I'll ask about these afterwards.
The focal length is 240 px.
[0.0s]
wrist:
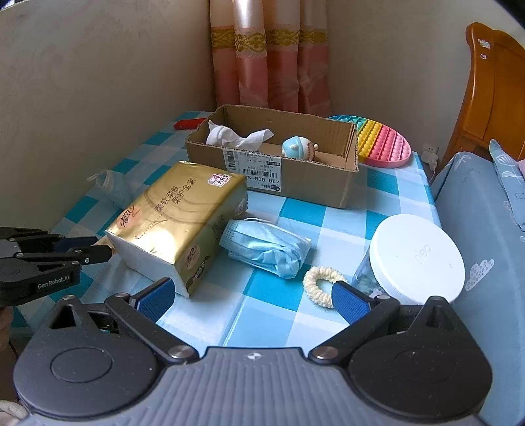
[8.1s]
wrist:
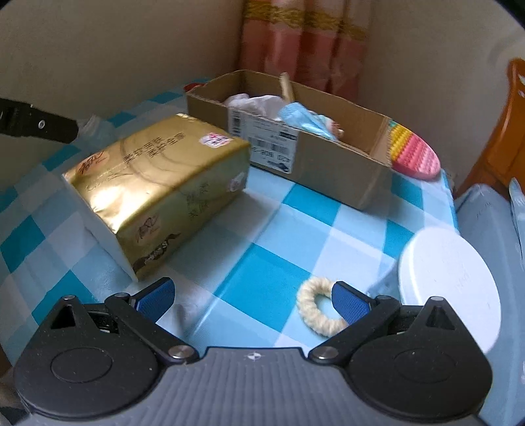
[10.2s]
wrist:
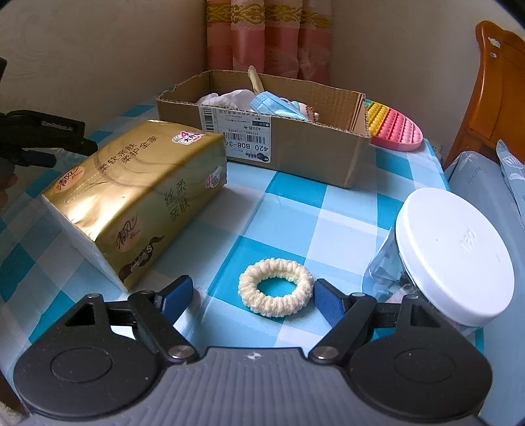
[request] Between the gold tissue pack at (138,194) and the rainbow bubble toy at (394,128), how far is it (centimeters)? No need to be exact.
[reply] 40
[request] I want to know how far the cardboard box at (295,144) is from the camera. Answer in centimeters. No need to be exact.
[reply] 22
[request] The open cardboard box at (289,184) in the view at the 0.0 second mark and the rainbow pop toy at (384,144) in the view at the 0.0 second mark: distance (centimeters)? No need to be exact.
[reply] 26
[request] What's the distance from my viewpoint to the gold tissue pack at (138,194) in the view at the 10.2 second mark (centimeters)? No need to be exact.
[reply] 13
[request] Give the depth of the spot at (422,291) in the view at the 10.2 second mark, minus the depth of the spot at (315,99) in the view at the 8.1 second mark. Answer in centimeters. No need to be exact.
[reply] -20
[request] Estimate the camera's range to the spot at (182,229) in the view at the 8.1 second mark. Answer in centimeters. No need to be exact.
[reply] 17
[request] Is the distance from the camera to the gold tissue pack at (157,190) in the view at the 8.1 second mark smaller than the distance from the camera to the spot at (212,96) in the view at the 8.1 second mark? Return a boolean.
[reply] True
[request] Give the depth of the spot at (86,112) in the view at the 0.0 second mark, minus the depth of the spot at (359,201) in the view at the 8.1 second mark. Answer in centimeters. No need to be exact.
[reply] 7
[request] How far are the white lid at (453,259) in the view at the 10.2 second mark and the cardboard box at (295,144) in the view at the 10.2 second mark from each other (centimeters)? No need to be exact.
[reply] 17
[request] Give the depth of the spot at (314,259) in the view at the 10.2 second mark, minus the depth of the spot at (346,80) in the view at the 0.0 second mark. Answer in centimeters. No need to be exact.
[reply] -72
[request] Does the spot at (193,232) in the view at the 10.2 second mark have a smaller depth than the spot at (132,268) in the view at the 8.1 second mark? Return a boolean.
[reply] False
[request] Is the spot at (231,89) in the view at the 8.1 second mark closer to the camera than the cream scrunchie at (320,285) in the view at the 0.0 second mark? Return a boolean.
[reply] False
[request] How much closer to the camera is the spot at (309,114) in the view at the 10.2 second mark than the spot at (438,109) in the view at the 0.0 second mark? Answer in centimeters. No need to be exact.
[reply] 52
